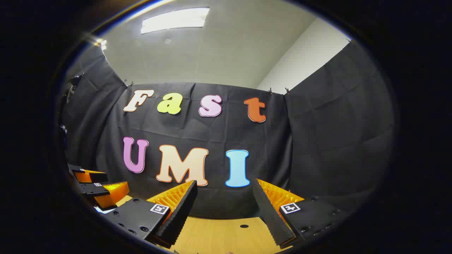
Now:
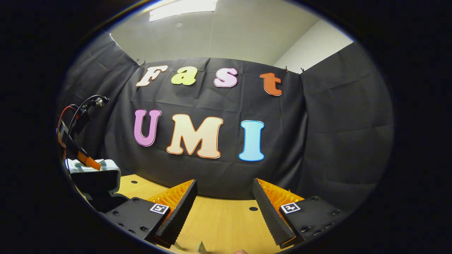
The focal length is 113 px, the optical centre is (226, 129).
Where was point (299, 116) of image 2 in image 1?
[283, 140]
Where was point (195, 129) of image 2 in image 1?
[182, 160]
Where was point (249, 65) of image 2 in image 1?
[233, 90]
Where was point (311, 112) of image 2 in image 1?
[295, 134]
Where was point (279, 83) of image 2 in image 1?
[263, 107]
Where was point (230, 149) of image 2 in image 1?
[217, 177]
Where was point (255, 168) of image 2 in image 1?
[241, 193]
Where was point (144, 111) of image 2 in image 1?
[132, 139]
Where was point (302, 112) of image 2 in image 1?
[286, 136]
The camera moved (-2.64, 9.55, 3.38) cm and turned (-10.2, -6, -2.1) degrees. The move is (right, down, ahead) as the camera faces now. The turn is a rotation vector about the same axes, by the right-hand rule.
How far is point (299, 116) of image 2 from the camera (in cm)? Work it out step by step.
Match in image 1: (283, 140)
Lens distortion: too large to triangulate
Depth by eye ≈ 81.1 cm
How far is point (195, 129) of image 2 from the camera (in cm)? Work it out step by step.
Match in image 1: (182, 160)
Lens distortion: too large to triangulate
Depth by eye ≈ 73.3 cm
